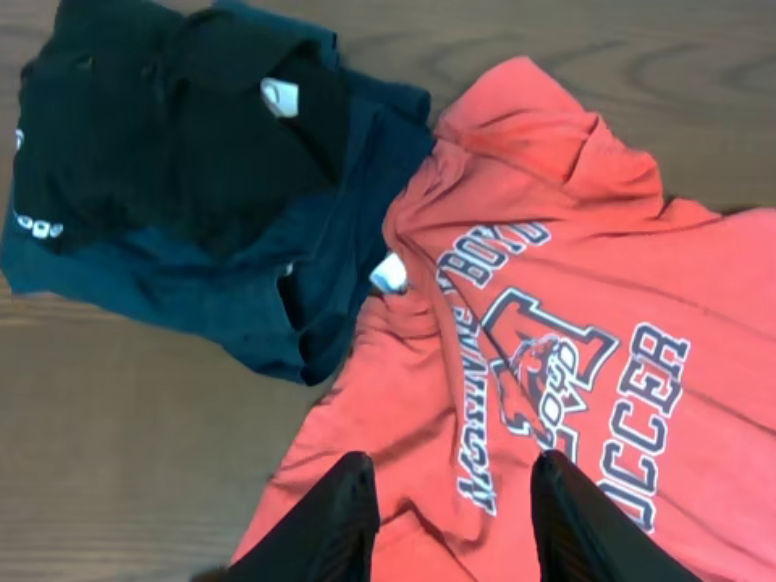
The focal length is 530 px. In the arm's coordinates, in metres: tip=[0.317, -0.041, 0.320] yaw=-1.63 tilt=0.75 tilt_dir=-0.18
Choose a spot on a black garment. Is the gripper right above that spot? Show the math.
Black garment: at (162, 151)
Going straight down, the gripper lands at: (404, 453)
Error right in the image ≈ -0.161 m
Error up in the image ≈ 0.181 m
Image right, in the arm's axes = (cos(yaw), sin(yaw)) = (cos(-1.63), sin(-1.63)) = (-0.059, -0.998)
Image up, in the arm's axes = (-sin(yaw), cos(yaw)) = (0.998, -0.059)
Move = error right × image right + error up × image up = -0.161 × (-0.059, -0.998) + 0.181 × (0.998, -0.059) = (0.190, 0.150) m
New position = tip + move = (0.317, -0.041) + (0.190, 0.150) = (0.507, 0.109) m
Distance to move = √(0.190² + 0.150²) = 0.242 m
Lined up (within 0.02 m)? 0.242 ≥ 0.02, so no
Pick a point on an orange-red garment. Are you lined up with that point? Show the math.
Orange-red garment: at (679, 341)
Going straight down, the gripper lands at: (404, 453)
Error right in the image ≈ 0.234 m
Error up in the image ≈ 0.094 m
Image right, in the arm's axes = (cos(yaw), sin(yaw)) = (cos(-1.63), sin(-1.63)) = (-0.059, -0.998)
Image up, in the arm's axes = (-sin(yaw), cos(yaw)) = (0.998, -0.059)
Move = error right × image right + error up × image up = 0.234 × (-0.059, -0.998) + 0.094 × (0.998, -0.059) = (0.080, -0.239) m
New position = tip + move = (0.317, -0.041) + (0.080, -0.239) = (0.397, -0.280) m
Distance to move = √(0.080² + (-0.239)²) = 0.252 m
Lined up (within 0.02 m)? 0.252 ≥ 0.02, so no
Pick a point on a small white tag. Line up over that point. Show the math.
Small white tag: at (280, 94)
Going straight down, the gripper lands at: (404, 453)
Error right in the image ≈ -0.100 m
Error up in the image ≈ 0.245 m
Image right, in the arm's axes = (cos(yaw), sin(yaw)) = (cos(-1.63), sin(-1.63)) = (-0.059, -0.998)
Image up, in the arm's axes = (-sin(yaw), cos(yaw)) = (0.998, -0.059)
Move = error right × image right + error up × image up = -0.100 × (-0.059, -0.998) + 0.245 × (0.998, -0.059) = (0.250, 0.085) m
New position = tip + move = (0.317, -0.041) + (0.250, 0.085) = (0.567, 0.044) m
Distance to move = √(0.250² + 0.085²) = 0.264 m
Lined up already (within 0.02 m)? 0.264 ≥ 0.02, so no
